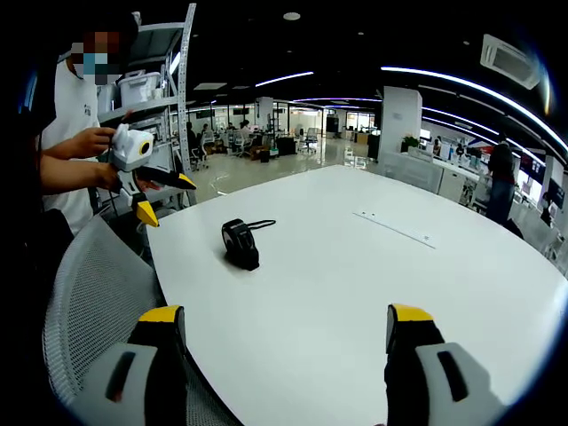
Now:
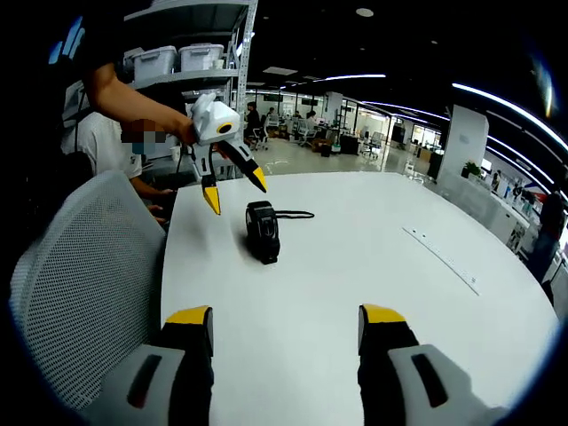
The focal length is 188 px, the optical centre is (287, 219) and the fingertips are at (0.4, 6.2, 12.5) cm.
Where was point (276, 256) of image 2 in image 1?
[258, 262]
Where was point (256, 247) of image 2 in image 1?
[239, 258]
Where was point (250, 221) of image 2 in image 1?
[229, 238]
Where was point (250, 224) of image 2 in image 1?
[229, 241]
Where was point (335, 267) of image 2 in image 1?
[307, 259]
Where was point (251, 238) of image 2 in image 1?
[231, 252]
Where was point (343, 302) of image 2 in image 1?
[328, 293]
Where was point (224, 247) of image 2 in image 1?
[208, 265]
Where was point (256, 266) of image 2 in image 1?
[243, 275]
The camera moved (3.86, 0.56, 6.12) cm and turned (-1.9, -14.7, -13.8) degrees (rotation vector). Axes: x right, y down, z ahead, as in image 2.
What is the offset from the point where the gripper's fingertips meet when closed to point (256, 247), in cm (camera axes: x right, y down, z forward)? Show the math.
Same point in image 1: (239, 258)
Lens distortion: too large to triangulate
Estimated depth ≈ 33.0 cm
Right of the camera = (x − centre x) × depth / focal length = (256 − 287) × 33.0 / 188 = -5.4 cm
Down from the camera = (y − centre y) × depth / focal length = (247 − 219) × 33.0 / 188 = 4.9 cm
From the fingertips = (right, down, depth) − fingertips = (-5.4, 4.9, 33.0) − (0.4, 6.2, 12.5) = (-5.8, -1.3, 20.5) cm
Would the fingertips close on that exact spot? no
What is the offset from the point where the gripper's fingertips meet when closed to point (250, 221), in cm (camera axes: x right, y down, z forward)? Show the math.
Same point in image 1: (229, 238)
Lens distortion: too large to triangulate
Estimated depth ≈ 33.2 cm
Right of the camera ≈ -6.7 cm
Down from the camera ≈ 0.3 cm
From the fingertips = (right, down, depth) − fingertips = (-6.7, 0.3, 33.2) − (0.4, 6.2, 12.5) = (-7.1, -5.9, 20.7) cm
Would the fingertips close on that exact spot? no
